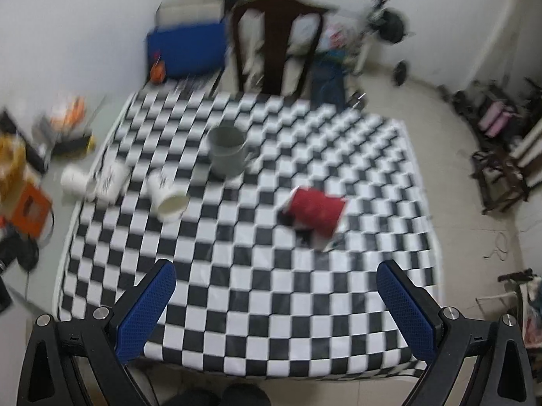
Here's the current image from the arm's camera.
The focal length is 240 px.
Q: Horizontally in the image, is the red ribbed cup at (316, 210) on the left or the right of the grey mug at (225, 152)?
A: Right
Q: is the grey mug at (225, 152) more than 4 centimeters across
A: Yep
